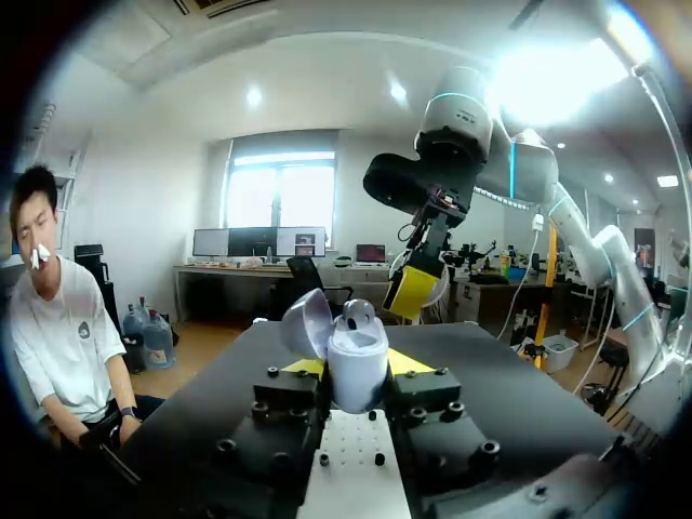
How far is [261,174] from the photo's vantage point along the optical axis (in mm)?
2815

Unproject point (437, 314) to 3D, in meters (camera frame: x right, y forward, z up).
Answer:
(0.803, 2.118, -0.490)

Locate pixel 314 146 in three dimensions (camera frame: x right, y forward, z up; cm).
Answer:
(-56.5, 273.3, 158.6)

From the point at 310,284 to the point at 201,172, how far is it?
2.390m

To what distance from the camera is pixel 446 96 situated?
0.693 feet

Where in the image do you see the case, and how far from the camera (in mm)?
(356, 367), 86 mm

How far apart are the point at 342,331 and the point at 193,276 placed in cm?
325.1

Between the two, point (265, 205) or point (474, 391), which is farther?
point (265, 205)

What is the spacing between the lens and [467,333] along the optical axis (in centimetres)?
57.0

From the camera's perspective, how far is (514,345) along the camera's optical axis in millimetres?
1396

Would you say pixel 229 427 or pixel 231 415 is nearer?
pixel 229 427

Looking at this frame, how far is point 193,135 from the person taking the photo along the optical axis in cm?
208.2

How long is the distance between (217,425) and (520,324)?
190.3 centimetres

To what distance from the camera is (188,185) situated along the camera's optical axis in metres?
2.244

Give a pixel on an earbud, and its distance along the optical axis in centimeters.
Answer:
[360, 313], 10.0 centimeters

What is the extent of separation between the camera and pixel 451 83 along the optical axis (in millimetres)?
217

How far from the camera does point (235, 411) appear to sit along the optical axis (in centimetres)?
24.5

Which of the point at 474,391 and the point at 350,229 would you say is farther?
the point at 350,229

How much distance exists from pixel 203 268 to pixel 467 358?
2503mm
